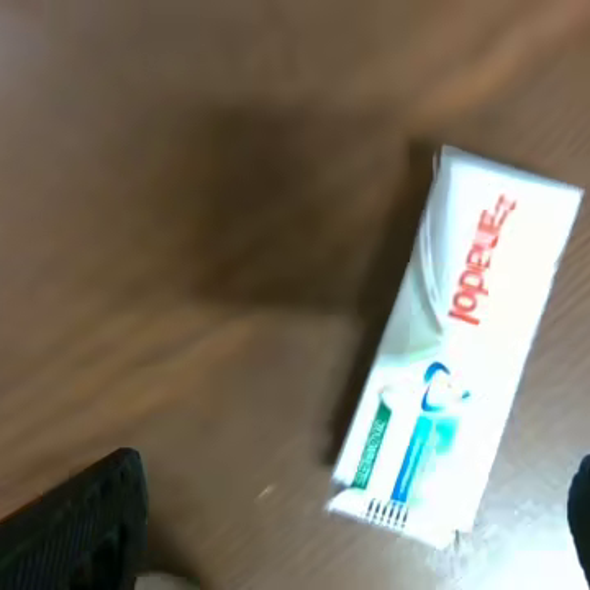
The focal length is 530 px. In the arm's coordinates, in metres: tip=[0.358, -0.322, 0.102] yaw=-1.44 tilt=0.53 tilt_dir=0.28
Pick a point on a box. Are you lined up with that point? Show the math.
Box: at (464, 354)
Going straight down, the gripper lands at: (378, 415)
Error right in the picture ≈ 0.027 m
Error up in the picture ≈ 0.021 m
Picture right, in the arm's axes = (cos(yaw), sin(yaw)) = (cos(-1.44), sin(-1.44)) = (0.130, -0.991)
Picture up, in the arm's axes = (-sin(yaw), cos(yaw)) = (0.991, 0.130)
Move = error right * picture right + error up * picture up = 0.027 * (0.130, -0.991) + 0.021 * (0.991, 0.130) = (0.024, -0.024) m
New position = tip + move = (0.358, -0.322) + (0.024, -0.024) = (0.382, -0.346) m
Distance to move = sqrt(0.024^2 + (-0.024)^2) = 0.034 m
Lined up (within 0.02 m)? 0.034 >= 0.02, so no
